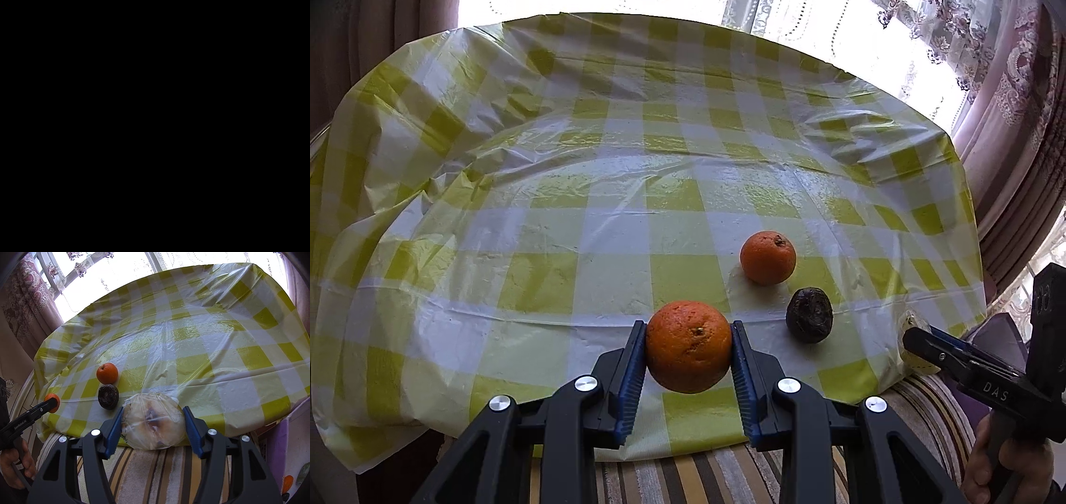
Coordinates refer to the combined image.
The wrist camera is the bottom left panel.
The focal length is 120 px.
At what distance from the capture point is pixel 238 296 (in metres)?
0.21

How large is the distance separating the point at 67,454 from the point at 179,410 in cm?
10.2

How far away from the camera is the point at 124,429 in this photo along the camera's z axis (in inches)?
3.80

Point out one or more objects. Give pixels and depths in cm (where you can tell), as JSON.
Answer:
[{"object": "purple box", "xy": [279, 448]}, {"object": "clear plastic bag", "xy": [154, 422]}, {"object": "striped cushion", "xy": [151, 471], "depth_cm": 10.4}]

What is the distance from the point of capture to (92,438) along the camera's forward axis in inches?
2.61

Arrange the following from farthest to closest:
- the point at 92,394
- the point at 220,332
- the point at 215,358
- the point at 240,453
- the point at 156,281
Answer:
the point at 156,281
the point at 92,394
the point at 220,332
the point at 215,358
the point at 240,453

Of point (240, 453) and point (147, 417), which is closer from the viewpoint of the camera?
point (240, 453)

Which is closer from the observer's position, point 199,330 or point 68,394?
point 199,330

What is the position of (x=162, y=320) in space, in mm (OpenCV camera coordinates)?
(26, -186, 340)

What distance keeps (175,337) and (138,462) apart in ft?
0.80

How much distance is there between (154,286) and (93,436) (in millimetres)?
602

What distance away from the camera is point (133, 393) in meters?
0.19

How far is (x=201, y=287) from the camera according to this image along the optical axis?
1.082 feet

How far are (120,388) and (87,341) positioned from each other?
1.480 feet

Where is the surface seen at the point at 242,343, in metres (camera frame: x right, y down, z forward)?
(0.164, -0.067, 0.172)

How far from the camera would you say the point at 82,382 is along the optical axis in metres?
0.29

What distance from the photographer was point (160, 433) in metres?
0.10

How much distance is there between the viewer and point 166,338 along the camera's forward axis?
0.26m
